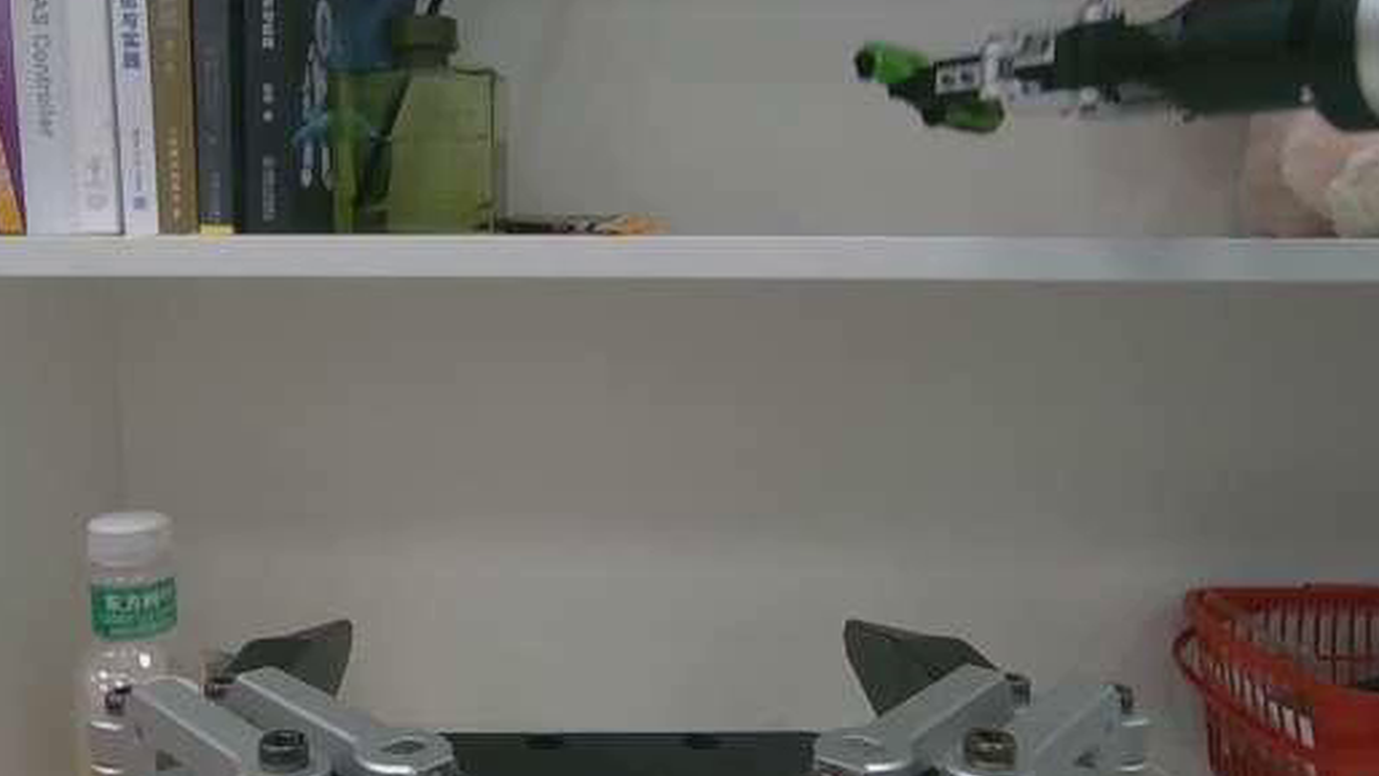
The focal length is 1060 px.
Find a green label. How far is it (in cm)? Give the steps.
Position in the image: (127, 613)
Edge pixels: (91, 615), (176, 606)
Span in pixels = √((176 - 91)² + (615 - 606)²) = 85 px
Actual span ≈ 4.1 cm
Distance from the camera = focal length · actual span / span in pixels = 1060 · 4.1 / 85 = 51.1 cm
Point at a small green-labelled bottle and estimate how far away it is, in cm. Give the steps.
Position in the image: (419, 127)
Edge pixels: (331, 124), (505, 124)
Span in pixels = 505 - 331 = 174 px
Actual span ≈ 9.5 cm
Distance from the camera = focal length · actual span / span in pixels = 1060 · 9.5 / 174 = 57.9 cm
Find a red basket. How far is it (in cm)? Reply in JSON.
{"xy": [1278, 664], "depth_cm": 58.6}
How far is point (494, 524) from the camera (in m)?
0.74
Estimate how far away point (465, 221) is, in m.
0.58
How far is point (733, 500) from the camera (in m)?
0.72
